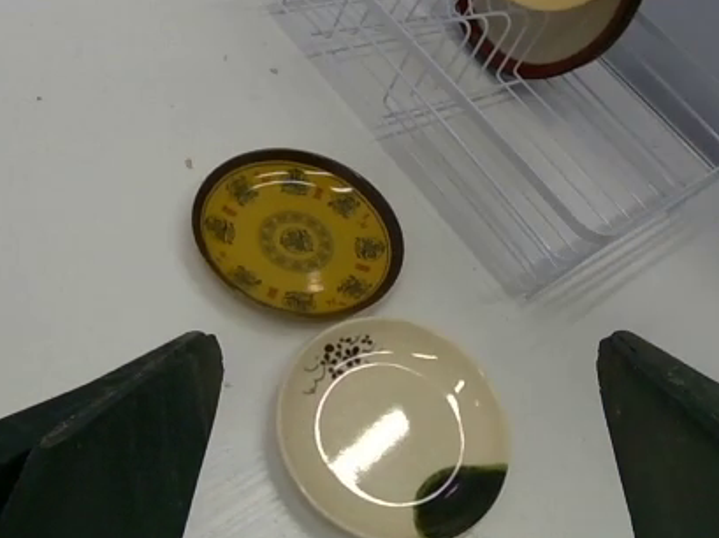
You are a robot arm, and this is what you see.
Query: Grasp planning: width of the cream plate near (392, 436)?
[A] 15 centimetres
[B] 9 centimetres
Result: A
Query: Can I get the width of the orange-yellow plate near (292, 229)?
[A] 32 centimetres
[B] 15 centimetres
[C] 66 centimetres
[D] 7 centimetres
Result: B
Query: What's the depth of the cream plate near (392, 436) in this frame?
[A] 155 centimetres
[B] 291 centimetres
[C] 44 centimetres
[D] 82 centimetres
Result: C
